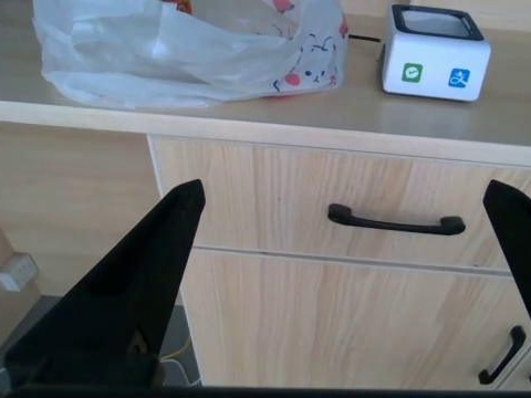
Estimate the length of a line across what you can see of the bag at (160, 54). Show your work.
Real size ≈ 25.6 cm
Edges: (42, 54), (345, 54)
Size in pixels = 345 - 42 = 303 px
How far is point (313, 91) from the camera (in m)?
0.323
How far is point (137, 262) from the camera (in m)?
0.088
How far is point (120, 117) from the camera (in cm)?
29.1
